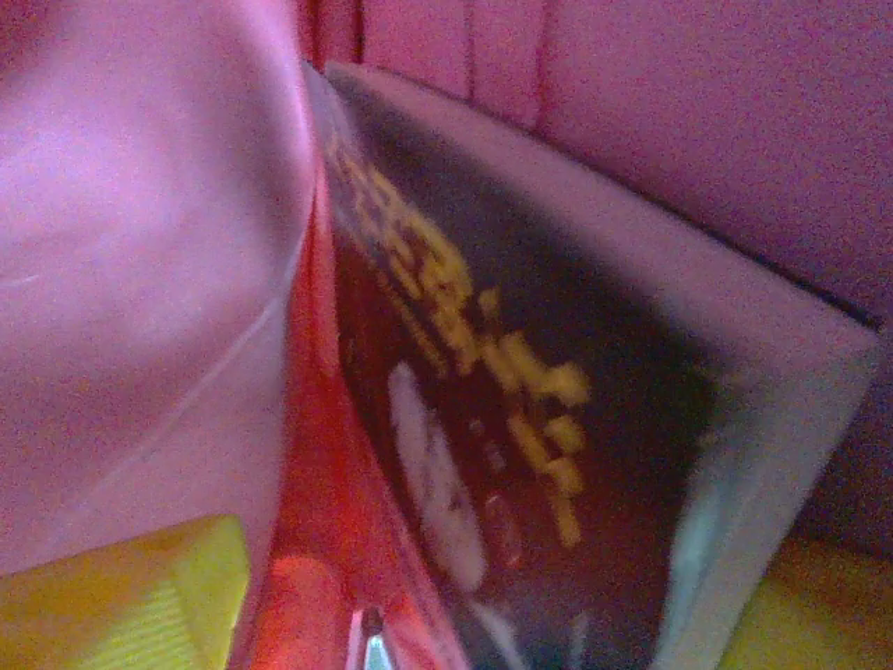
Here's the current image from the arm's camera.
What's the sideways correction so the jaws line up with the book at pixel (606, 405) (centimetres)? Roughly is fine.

2 centimetres to the right

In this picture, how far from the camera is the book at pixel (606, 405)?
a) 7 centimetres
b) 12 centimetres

a

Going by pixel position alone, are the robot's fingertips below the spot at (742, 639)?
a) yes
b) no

b

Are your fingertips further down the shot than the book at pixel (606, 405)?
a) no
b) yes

b

